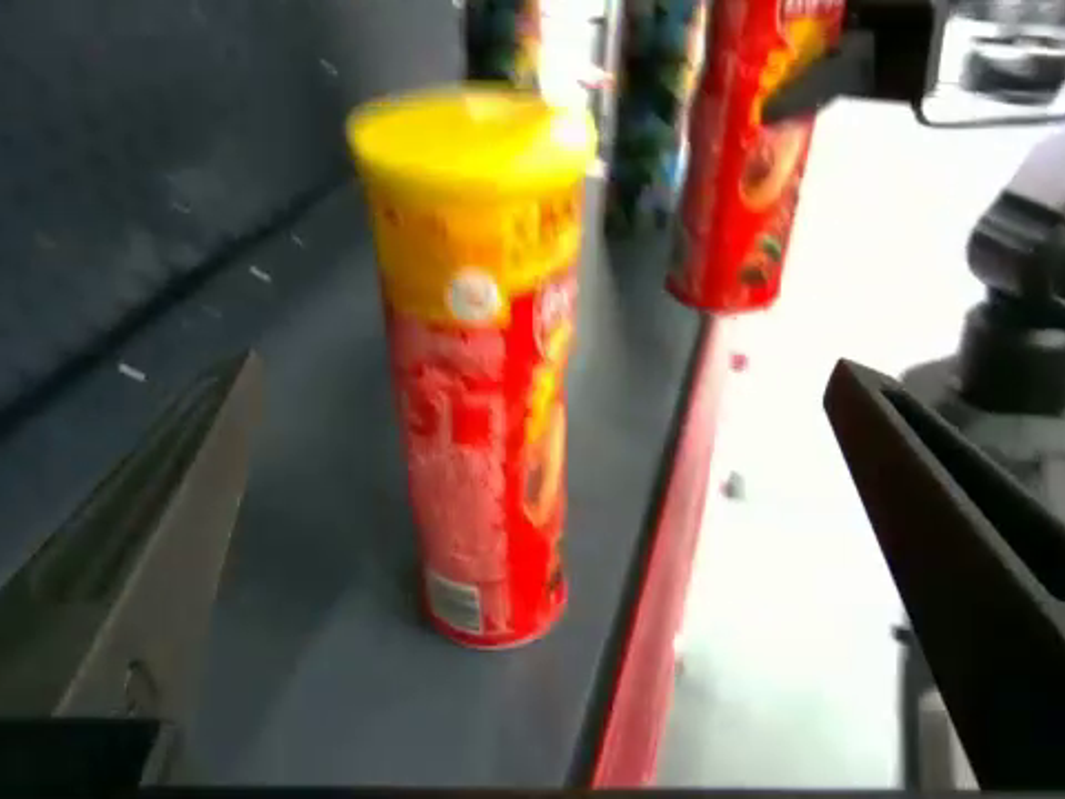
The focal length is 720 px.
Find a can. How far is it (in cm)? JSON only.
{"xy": [771, 34], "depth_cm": 34.0}
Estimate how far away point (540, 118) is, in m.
0.216
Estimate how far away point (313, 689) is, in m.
0.297
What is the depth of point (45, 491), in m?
0.372
